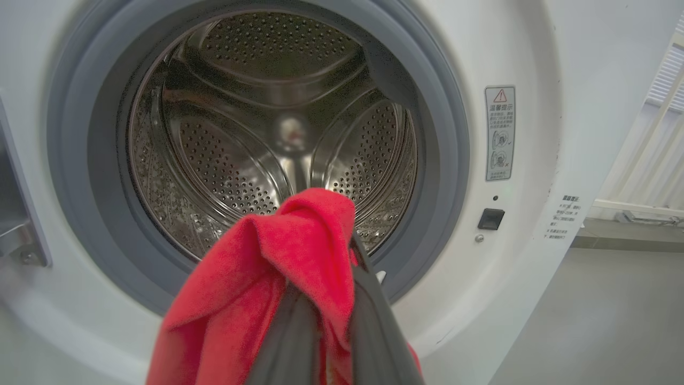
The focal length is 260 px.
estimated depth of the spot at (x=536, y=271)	279 millimetres.
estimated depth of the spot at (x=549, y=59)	194 millimetres.
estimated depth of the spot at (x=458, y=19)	185 millimetres.
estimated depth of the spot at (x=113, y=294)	236 millimetres.
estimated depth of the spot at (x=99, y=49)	159 millimetres.
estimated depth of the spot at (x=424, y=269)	276 millimetres.
